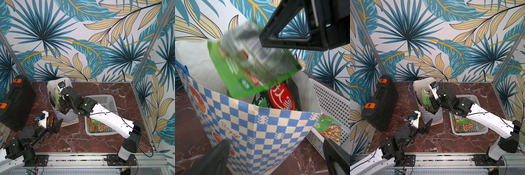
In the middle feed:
sideways move needed to align with the dark packet at (282,98)? Reply in plain English.
Answer: The side-to-side move that centers the gripper on the dark packet at (282,98) is 1.3cm right.
How far ahead of your fingertips is the bag at (257,128), counting only the way the gripper faces? Reply in plain English.
Answer: To be level with the bag at (257,128), the gripper must still advance 2.2cm.
How far forward, along the gripper's axis, is the dark packet at (282,98) from the tips of the jaws? Reply in plain English.
Answer: The axial distance from the jaws to the dark packet at (282,98) is 11.8cm.
Is the bag at (257,128) left or right of the robot hand? Reply in plain English.
Answer: The bag at (257,128) is positioned to the gripper's left.
